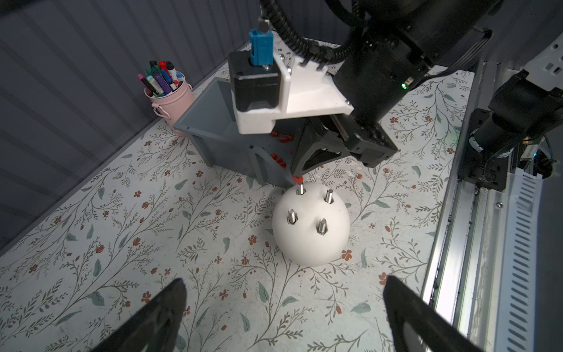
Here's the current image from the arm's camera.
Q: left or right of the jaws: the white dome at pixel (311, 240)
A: right
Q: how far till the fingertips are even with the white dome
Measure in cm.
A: 13.0 centimeters
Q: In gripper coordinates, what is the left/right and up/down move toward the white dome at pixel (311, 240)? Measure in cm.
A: right: 3.8 centimeters, down: 9.8 centimeters
